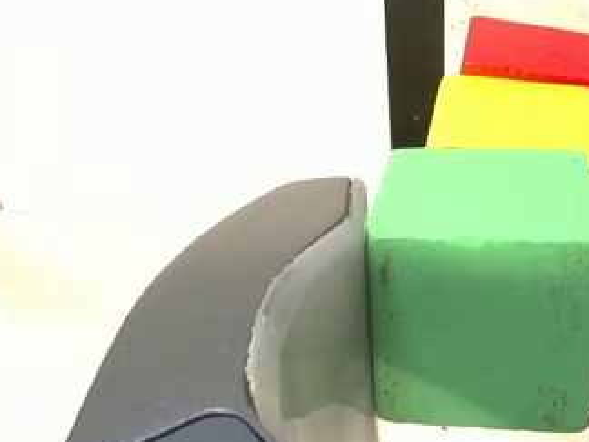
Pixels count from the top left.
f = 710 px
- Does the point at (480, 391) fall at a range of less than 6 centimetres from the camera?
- no
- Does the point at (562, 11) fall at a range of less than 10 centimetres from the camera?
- no
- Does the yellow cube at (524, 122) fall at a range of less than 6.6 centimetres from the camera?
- no
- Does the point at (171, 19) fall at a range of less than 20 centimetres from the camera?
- no
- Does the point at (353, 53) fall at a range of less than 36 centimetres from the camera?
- yes
